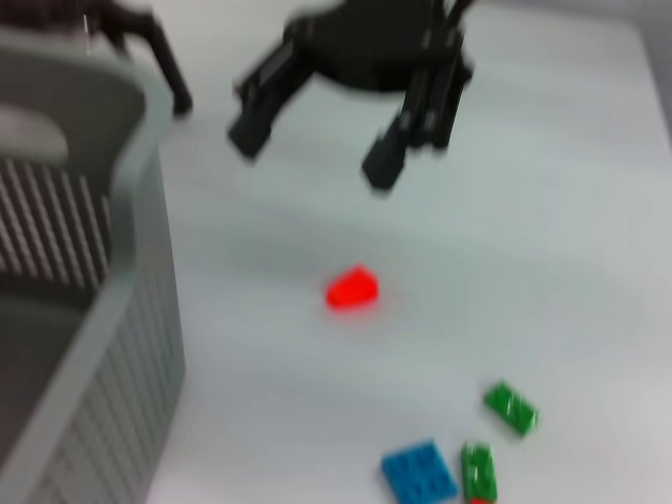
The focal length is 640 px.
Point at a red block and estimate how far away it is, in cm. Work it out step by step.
Pixel: (355, 289)
Opposite edges: (329, 305), (375, 277)
Apparent size = √((375 - 329)² + (305 - 277)²) = 54 px
Actual size ≈ 3.7 cm
Distance = focal length × actual size / apparent size = 640 × 3.7 / 54 = 43.9 cm
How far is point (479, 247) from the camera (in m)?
0.474
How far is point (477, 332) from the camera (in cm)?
42.0
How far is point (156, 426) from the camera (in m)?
0.322
